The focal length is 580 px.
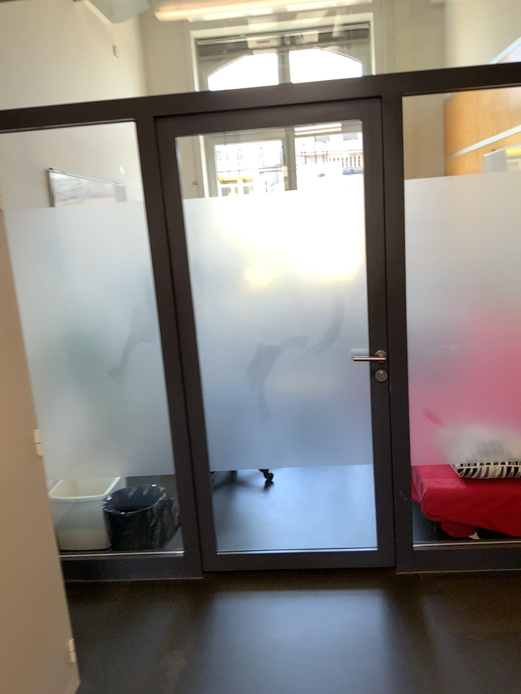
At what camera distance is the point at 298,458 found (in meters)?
2.63

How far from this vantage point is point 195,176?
2420 millimetres

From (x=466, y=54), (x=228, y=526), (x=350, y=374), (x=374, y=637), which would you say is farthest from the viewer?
(x=466, y=54)

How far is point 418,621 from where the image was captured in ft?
7.54

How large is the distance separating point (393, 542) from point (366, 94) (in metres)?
1.94

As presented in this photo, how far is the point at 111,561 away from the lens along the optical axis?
9.04ft

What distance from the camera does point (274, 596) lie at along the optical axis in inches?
99.1

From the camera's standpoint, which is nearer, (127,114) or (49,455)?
(127,114)

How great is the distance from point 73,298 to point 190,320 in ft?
1.72

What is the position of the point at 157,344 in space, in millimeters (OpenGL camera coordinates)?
(-449, -22, -2549)

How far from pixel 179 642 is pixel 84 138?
3210 mm

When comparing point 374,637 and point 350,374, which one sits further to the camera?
point 350,374

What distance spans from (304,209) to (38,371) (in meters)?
1.39

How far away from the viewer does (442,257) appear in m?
2.39

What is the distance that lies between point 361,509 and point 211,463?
983 mm

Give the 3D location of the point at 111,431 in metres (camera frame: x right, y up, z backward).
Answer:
(-0.68, -0.42, -2.67)

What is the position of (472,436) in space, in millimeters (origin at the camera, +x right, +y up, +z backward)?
(940, -429, -2555)

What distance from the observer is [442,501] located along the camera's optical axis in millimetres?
2668

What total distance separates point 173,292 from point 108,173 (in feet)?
6.82

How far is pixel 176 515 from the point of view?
2.75 m

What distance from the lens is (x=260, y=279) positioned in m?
2.49

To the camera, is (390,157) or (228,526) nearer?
(390,157)

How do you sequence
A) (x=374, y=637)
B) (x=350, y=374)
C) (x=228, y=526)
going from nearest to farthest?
(x=374, y=637) < (x=350, y=374) < (x=228, y=526)
